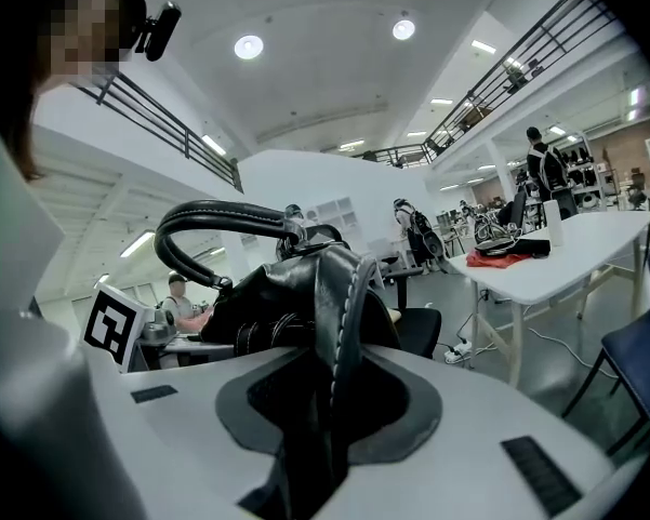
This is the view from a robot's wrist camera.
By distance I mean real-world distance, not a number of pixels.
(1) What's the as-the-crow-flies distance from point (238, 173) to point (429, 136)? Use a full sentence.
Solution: Between point (238, 173) and point (429, 136), the distance is 6.11m.
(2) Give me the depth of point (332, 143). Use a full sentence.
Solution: The z-distance from the camera to point (332, 143) is 6.69m.
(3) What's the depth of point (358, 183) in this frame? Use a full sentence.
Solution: The distance from the camera to point (358, 183) is 3.14m.
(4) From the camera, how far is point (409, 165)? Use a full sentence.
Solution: The estimated depth of point (409, 165) from the camera is 4.90m.
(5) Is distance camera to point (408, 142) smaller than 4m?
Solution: no
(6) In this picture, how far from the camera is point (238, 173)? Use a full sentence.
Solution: Point (238, 173) sits 3.29m from the camera.
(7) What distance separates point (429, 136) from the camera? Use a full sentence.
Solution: The camera sees point (429, 136) at a depth of 4.21m.
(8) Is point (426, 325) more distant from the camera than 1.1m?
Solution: no
